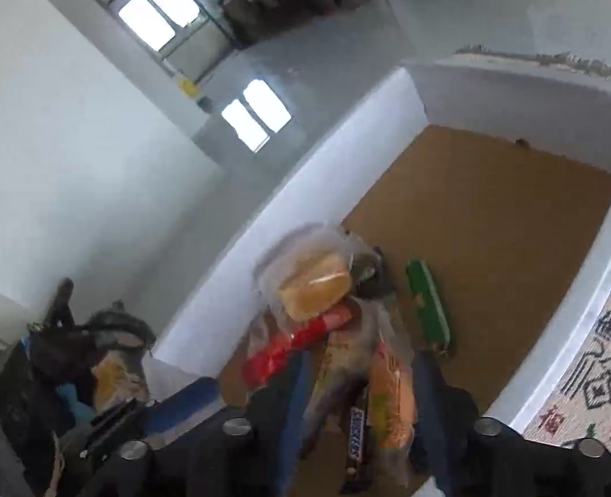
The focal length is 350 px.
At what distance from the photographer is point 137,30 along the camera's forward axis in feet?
11.283

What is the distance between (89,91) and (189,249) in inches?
41.07

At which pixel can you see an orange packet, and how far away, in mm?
[391, 399], 260 mm

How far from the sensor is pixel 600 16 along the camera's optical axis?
101.9 centimetres

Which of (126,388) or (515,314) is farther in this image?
(126,388)

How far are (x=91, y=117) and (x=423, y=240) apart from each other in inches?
70.58

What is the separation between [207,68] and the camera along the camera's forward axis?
4.128 metres

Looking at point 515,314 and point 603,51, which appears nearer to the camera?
point 515,314

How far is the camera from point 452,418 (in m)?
0.073

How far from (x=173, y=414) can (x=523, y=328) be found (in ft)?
0.889

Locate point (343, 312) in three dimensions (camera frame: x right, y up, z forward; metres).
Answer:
(0.036, -0.061, 0.333)

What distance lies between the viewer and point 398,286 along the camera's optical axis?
1.068ft

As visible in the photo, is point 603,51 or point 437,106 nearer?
point 437,106

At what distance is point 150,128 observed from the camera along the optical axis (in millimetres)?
1691

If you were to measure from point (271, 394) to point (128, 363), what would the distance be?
0.959 meters

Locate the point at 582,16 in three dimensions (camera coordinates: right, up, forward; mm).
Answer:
(1346, 1248, 1096)

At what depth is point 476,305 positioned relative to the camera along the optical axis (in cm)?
27.0

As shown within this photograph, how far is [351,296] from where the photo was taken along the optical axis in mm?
332
